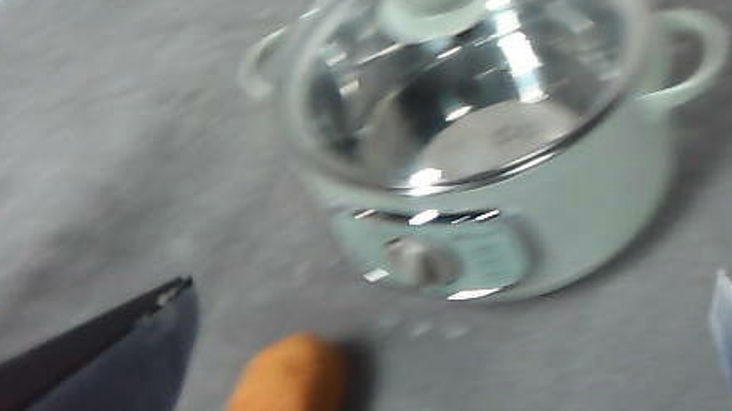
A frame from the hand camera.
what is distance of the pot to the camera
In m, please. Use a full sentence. The camera is separated from the pot by 0.579 m.
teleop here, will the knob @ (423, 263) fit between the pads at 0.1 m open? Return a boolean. true
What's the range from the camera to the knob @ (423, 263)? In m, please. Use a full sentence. From the lens, the knob @ (423, 263) is about 0.412 m away.
